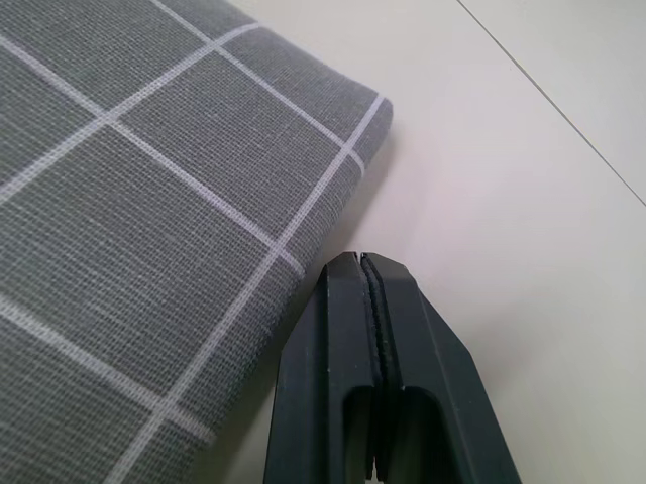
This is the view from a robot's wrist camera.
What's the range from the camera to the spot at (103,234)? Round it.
7 cm

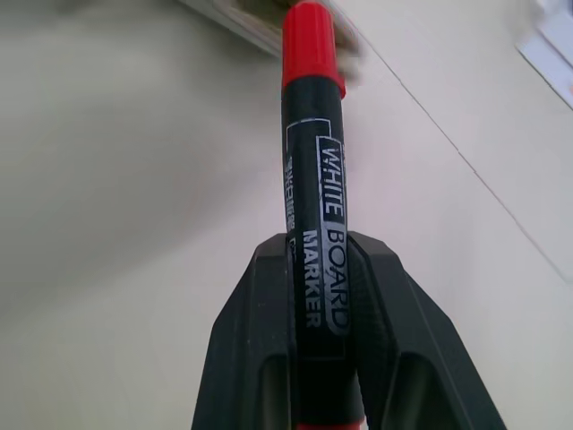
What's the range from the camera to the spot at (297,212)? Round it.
9 cm

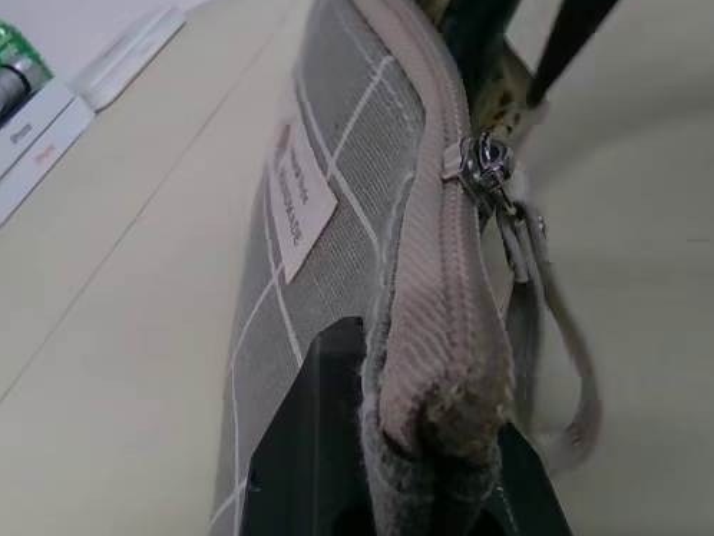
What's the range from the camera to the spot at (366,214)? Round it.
11 cm

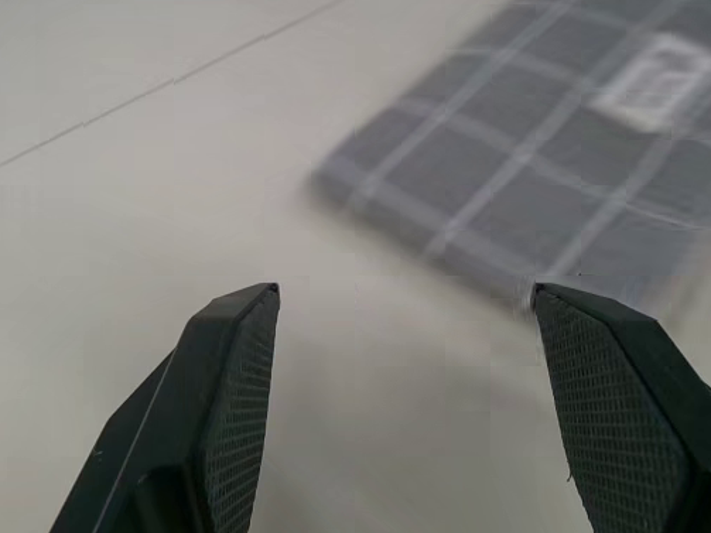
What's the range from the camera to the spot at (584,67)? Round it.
25 cm

